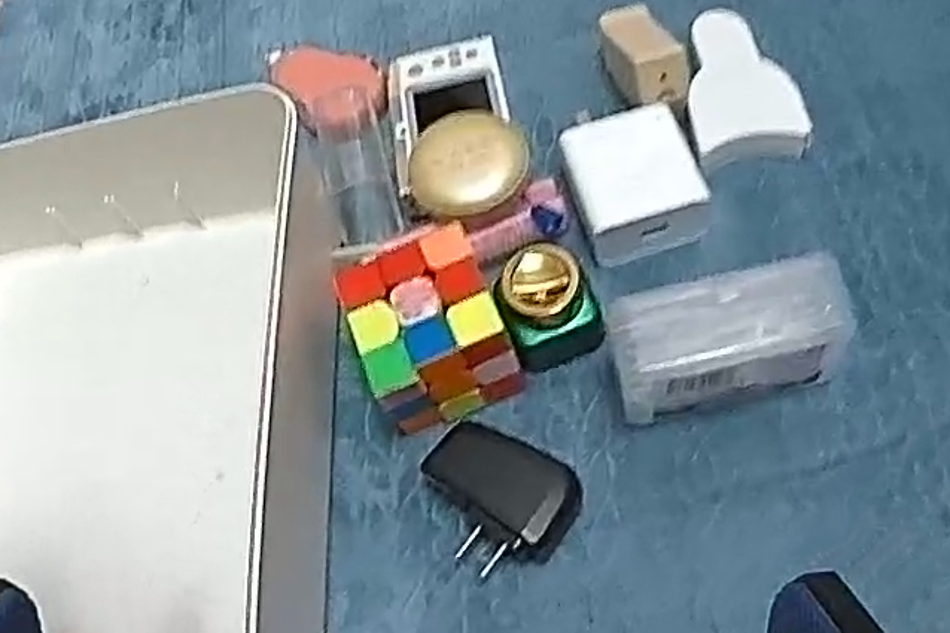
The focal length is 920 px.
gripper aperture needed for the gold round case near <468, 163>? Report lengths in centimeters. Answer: 5.3 cm
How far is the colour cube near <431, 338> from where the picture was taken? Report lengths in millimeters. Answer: 345 mm
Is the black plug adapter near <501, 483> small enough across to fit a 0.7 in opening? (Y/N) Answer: N
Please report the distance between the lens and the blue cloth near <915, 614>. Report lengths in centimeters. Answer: 29.4 cm
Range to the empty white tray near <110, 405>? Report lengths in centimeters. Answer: 42.9 cm
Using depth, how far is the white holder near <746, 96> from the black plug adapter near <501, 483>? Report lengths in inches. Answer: 8.1 in
